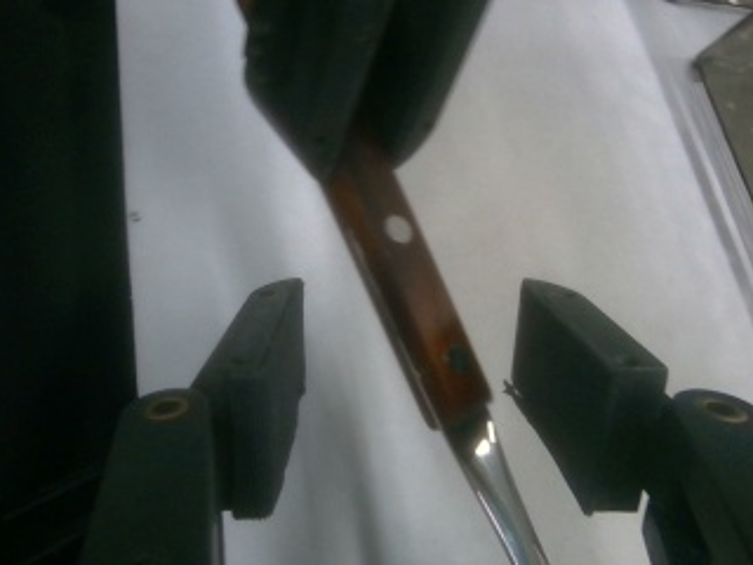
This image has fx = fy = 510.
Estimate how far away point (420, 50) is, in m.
0.089
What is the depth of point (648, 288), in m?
0.188
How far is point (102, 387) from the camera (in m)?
0.162
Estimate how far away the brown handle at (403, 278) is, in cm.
9.3
